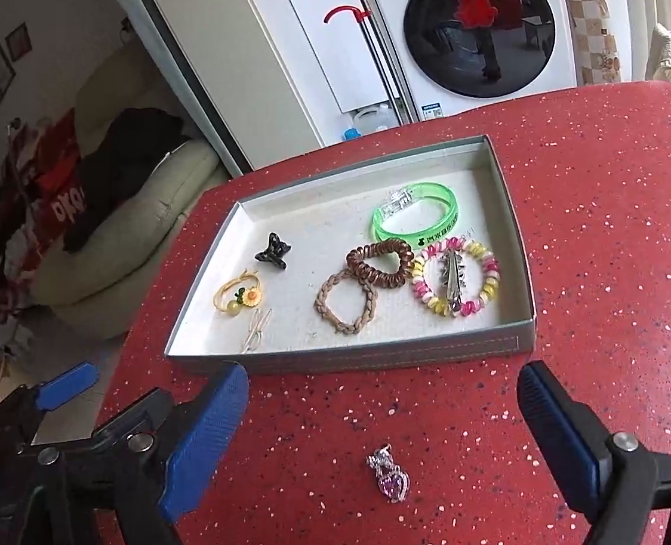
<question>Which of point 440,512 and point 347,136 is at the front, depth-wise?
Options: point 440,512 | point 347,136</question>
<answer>point 440,512</answer>
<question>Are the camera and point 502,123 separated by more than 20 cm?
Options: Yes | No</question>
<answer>Yes</answer>
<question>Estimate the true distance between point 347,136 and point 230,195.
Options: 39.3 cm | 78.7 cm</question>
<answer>78.7 cm</answer>
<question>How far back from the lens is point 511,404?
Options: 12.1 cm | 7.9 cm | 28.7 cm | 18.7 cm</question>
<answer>18.7 cm</answer>
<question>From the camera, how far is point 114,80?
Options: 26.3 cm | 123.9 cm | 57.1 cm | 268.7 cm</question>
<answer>123.9 cm</answer>
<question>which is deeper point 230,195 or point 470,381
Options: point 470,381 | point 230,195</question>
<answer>point 230,195</answer>
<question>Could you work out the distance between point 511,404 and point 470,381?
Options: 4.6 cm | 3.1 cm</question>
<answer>3.1 cm</answer>
